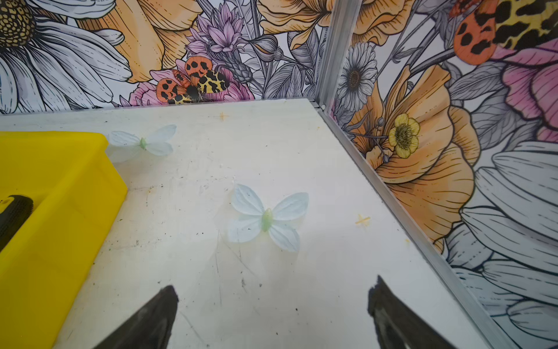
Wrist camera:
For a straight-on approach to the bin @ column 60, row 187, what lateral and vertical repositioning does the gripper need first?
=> 171 mm to the left, 14 mm up
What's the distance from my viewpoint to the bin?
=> 157 mm
